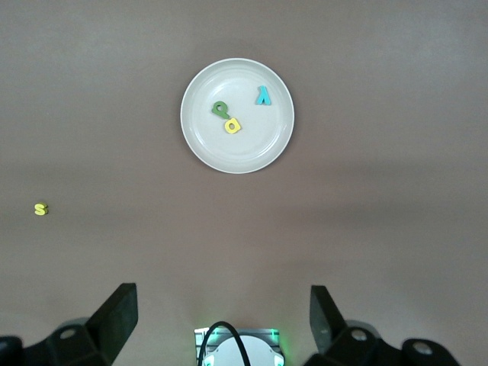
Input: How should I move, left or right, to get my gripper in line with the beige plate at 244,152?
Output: The beige plate at 244,152? right.
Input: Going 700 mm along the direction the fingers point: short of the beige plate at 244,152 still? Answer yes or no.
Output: no
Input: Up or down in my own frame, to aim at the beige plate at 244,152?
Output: Should be up.
